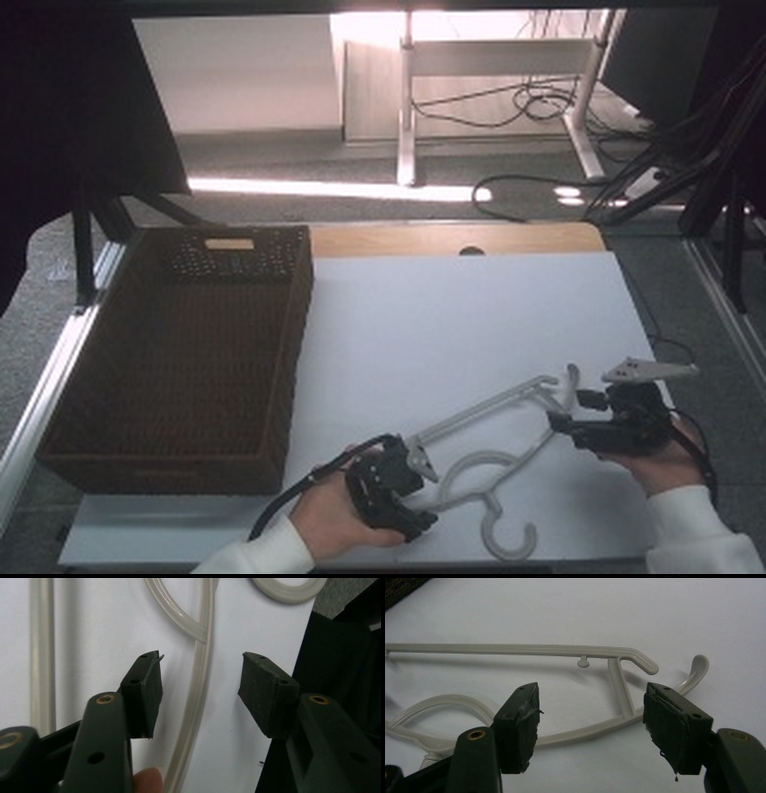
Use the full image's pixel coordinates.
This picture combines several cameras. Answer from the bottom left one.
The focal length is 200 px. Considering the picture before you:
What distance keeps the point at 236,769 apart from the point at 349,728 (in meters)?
0.074

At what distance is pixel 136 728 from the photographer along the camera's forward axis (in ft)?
0.269

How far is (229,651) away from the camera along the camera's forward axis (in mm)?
129

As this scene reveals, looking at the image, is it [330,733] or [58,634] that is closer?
[330,733]

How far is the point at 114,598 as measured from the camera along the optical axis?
126 mm

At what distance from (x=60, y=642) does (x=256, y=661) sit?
0.117m

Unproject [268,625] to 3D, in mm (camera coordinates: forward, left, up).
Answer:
(134, -54, 41)

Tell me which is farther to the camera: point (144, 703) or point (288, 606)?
point (288, 606)

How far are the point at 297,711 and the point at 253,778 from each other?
0.067m

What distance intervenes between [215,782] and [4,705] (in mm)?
133

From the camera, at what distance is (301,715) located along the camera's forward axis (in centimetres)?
7.2

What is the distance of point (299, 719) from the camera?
0.242 ft

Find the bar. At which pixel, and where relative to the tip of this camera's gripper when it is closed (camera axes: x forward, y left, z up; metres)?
[198, 708], offset (0.012, 0.000, -0.019)

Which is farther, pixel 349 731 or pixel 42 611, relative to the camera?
pixel 42 611

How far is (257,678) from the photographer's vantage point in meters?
0.094

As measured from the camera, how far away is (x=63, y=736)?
0.070 metres

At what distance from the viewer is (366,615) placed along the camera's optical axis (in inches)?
11.00

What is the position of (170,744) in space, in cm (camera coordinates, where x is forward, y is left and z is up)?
(11.9, 1.2, -3.6)
